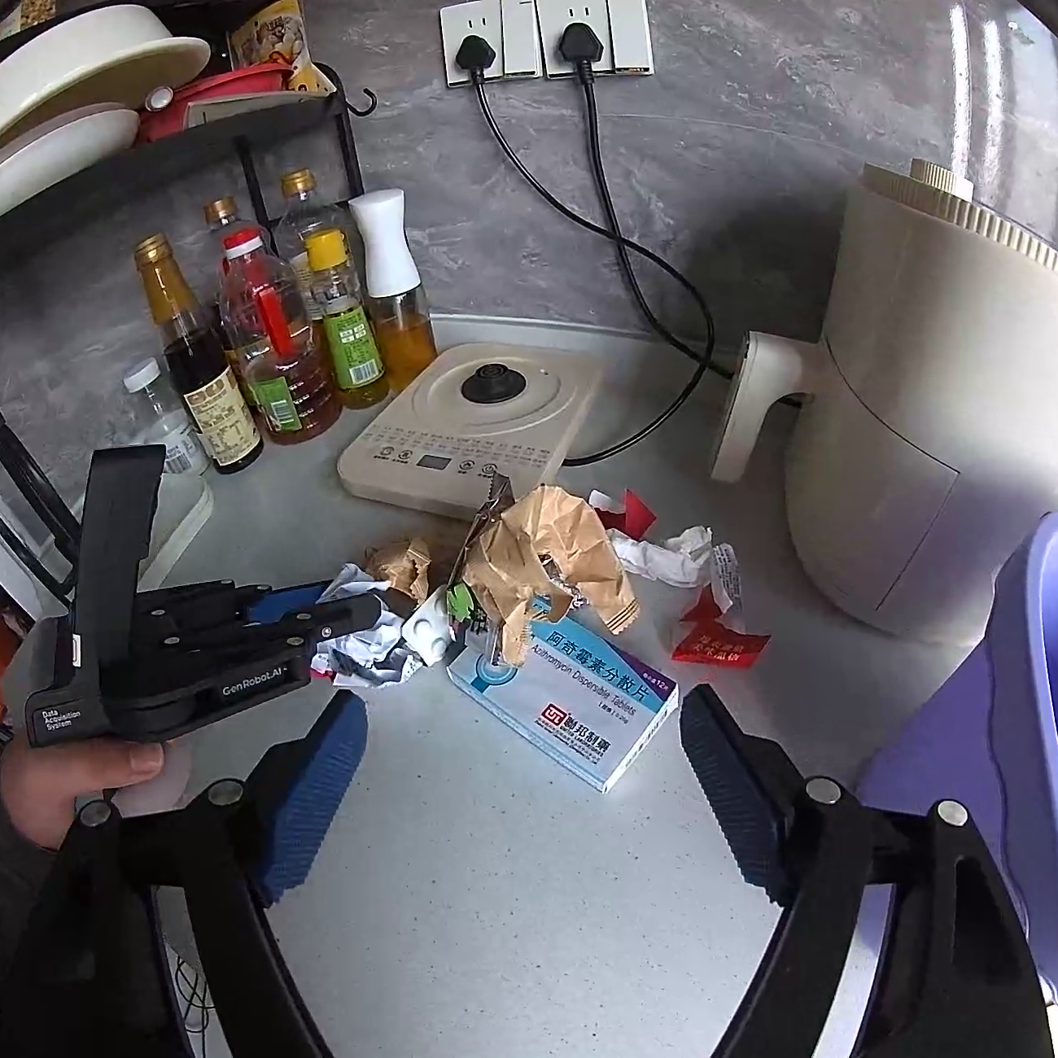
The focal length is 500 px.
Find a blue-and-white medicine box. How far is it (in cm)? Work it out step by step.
Location: (571, 692)
Edges: (522, 737), (599, 634)
Span in pixels = √((599 - 522)² + (737 - 634)²) = 129 px
Physical span ≈ 6.7 cm
Depth = focal length × physical span / span in pixels = 500 × 6.7 / 129 = 26.0 cm
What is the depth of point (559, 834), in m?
0.22
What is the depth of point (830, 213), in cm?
26.6
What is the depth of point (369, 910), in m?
0.19
